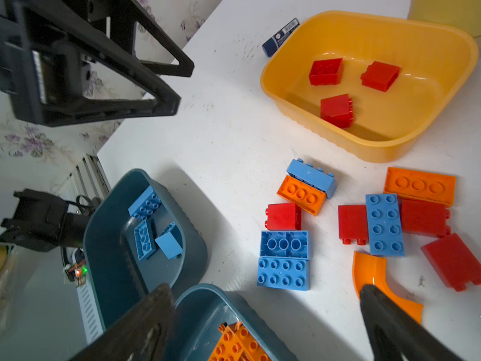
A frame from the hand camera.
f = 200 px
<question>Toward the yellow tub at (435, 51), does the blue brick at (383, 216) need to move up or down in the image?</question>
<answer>up</answer>
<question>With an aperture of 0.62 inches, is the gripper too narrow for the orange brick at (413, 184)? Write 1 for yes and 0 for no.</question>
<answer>1</answer>
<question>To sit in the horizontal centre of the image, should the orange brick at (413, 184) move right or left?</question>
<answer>left</answer>
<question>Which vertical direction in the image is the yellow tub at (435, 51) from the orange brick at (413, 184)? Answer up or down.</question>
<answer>up</answer>
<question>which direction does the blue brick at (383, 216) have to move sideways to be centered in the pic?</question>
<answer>left</answer>
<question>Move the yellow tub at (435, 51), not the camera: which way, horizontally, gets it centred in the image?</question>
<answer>left</answer>
